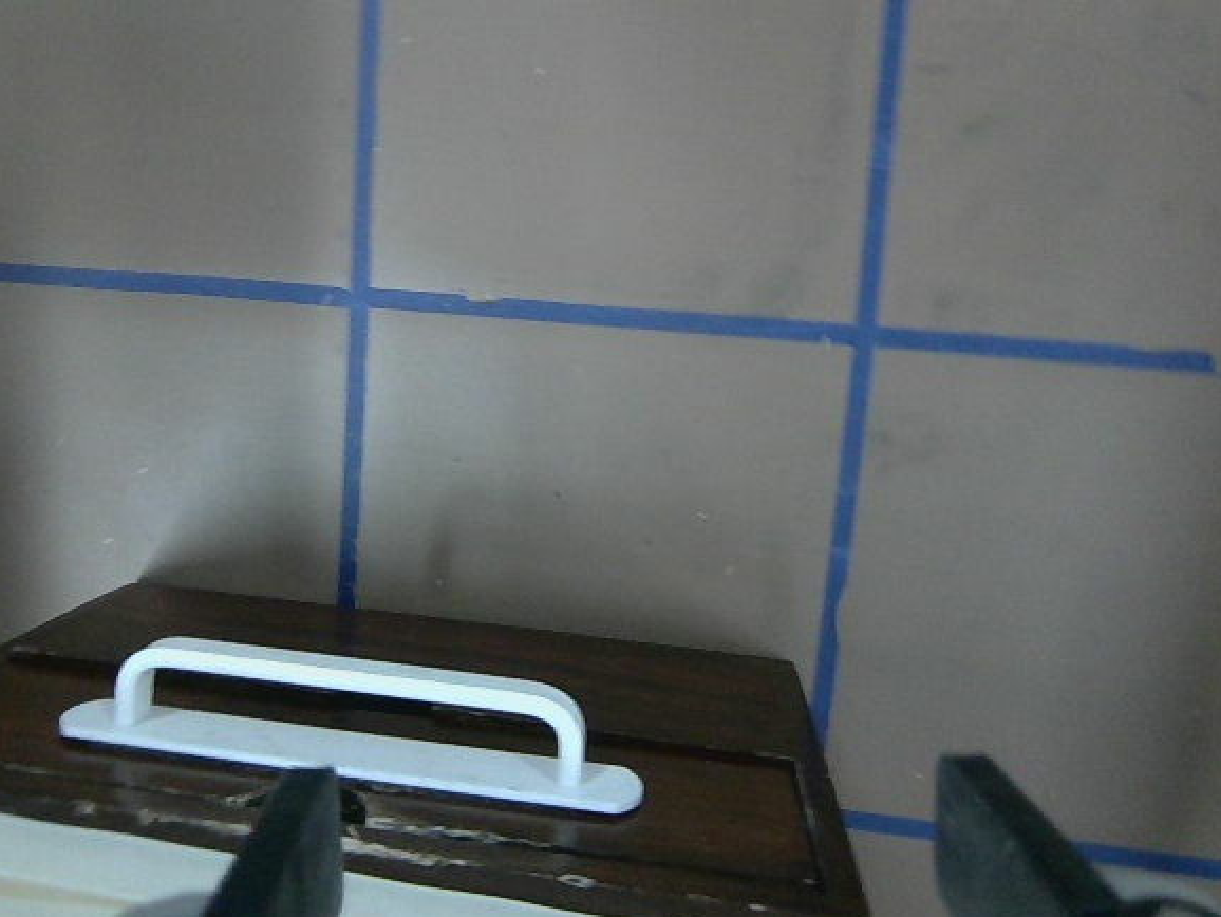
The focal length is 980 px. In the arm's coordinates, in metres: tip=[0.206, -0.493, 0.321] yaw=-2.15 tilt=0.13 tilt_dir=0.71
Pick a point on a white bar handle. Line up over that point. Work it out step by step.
White bar handle: pixel (288, 666)
Going straight down, the gripper lands at: (668, 498)
Offset right in the picture ≈ -0.126 m
Offset up in the picture ≈ -0.034 m
Picture right, in the arm's axes = (cos(yaw), sin(yaw)) = (cos(-2.15), sin(-2.15)) = (-0.547, -0.837)
Picture up, in the arm's axes = (-sin(yaw), cos(yaw)) = (0.837, -0.547)
Move = offset right × picture right + offset up × picture up = -0.126 × (-0.547, -0.837) + (-0.034) × (0.837, -0.547) = (0.040, 0.124) m
Target = tip + move = (0.206, -0.493) + (0.040, 0.124) = (0.246, -0.369) m
Distance to move = √(0.040² + 0.124²) = 0.130 m
Lined up before the move (within 0.02 m)? 0.130 ≥ 0.02, so no
